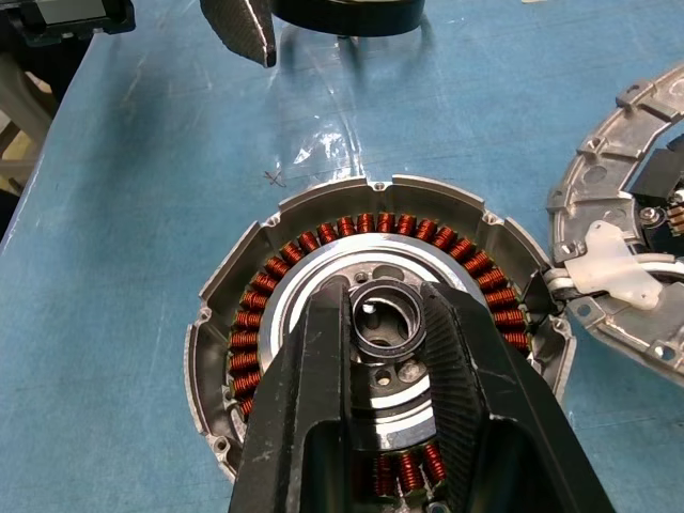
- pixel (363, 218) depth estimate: 131 mm.
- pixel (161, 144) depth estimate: 216 mm.
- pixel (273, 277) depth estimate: 126 mm.
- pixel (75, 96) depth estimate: 253 mm.
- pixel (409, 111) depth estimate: 197 mm.
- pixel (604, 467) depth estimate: 111 mm.
